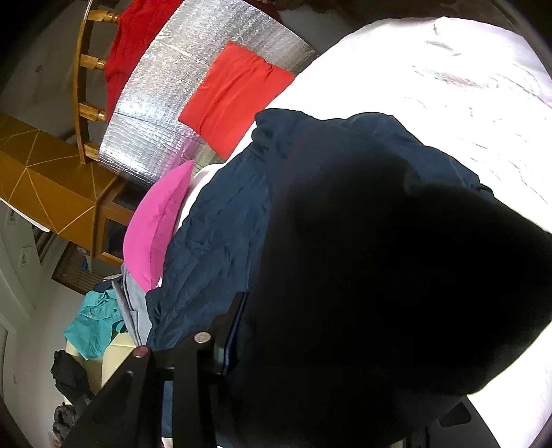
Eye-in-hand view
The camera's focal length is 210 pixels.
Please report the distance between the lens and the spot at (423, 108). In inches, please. approximately 5.2 inches
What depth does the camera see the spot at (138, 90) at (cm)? approximately 58.7 centimeters
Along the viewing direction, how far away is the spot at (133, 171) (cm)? approximately 85.1 centimeters
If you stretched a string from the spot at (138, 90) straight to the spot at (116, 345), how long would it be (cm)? approximately 106.8 centimeters
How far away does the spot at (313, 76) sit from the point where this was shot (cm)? approximately 36.3 centimeters
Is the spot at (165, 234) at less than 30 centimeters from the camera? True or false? false
